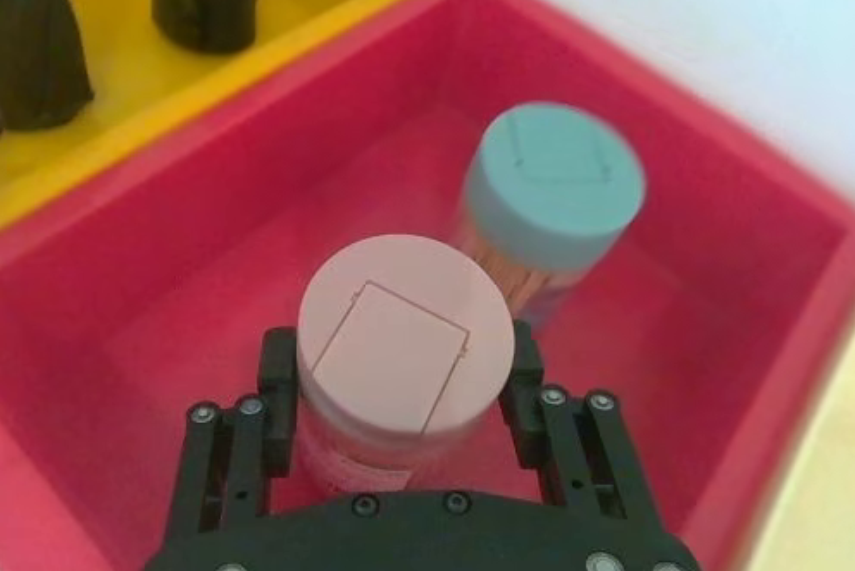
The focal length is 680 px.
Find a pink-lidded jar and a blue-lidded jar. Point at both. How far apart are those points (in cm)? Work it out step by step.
Pink-lidded jar: at (405, 335), depth ≈ 13.8 cm
Blue-lidded jar: at (555, 183), depth ≈ 19.0 cm
Offset in the image plane ≈ 5.5 cm
Depth offset = 19.0 - 13.8 = 5.2 cm
Straight-line distance = sqrt(offset in the image plane^2 + depth offset^2) = sqrt(5.5^2 + 5.2^2) = 7.6 cm
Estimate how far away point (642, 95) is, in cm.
24.4
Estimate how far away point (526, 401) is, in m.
0.145
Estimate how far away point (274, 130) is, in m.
0.223
